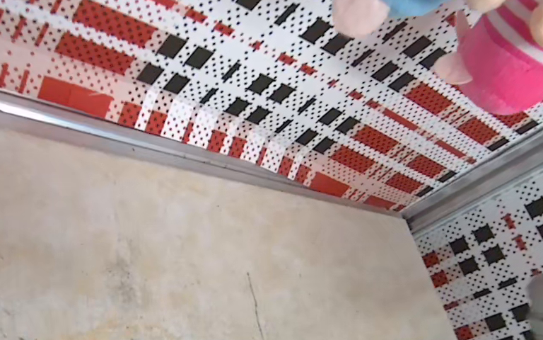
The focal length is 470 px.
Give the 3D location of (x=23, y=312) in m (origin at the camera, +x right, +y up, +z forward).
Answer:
(-0.156, -0.084, 0.269)

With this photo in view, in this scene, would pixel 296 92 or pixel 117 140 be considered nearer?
pixel 117 140

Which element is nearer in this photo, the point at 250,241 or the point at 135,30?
the point at 135,30

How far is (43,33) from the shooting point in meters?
0.365

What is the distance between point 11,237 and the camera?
11.47 inches

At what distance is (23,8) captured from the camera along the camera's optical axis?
343 millimetres

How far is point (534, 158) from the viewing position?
73.5 cm

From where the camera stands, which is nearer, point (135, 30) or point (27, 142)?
point (27, 142)

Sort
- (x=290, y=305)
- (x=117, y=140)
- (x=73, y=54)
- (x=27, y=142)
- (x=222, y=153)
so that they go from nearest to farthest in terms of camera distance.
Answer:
(x=27, y=142) → (x=73, y=54) → (x=117, y=140) → (x=290, y=305) → (x=222, y=153)

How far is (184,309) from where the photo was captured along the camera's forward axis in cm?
37.0

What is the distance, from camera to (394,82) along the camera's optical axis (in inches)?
22.70

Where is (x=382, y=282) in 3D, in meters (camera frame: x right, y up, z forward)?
(0.127, -0.130, 0.615)

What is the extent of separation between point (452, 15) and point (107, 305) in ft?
1.296

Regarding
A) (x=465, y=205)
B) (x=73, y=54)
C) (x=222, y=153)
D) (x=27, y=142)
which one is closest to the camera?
(x=27, y=142)

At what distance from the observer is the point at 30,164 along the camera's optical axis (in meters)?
0.334

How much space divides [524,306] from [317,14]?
492 mm

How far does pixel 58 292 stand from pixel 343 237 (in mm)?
385

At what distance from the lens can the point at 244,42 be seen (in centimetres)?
45.4

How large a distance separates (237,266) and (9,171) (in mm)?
218

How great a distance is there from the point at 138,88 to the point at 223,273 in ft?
0.595

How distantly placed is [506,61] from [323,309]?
0.815 ft

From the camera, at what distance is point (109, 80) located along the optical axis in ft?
1.412

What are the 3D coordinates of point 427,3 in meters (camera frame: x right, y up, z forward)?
(0.077, 0.079, 0.303)
